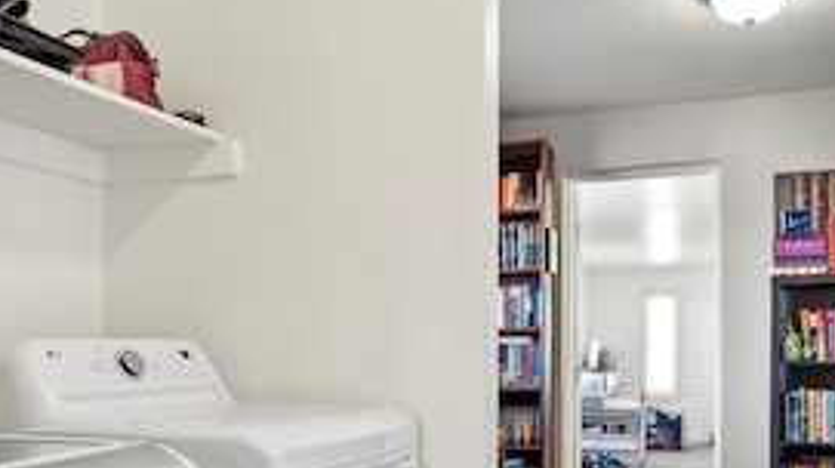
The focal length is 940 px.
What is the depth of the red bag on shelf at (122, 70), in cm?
212.1
